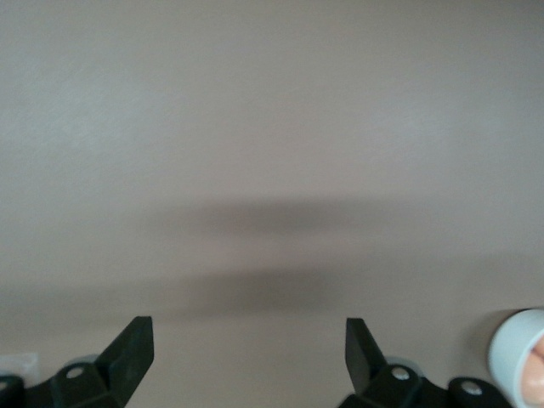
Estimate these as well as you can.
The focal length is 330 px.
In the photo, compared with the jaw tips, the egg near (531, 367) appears lower.
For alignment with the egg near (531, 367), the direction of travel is right.
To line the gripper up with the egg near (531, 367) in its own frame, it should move 27 cm right and 12 cm down.
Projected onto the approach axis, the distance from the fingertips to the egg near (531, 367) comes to 15 cm.
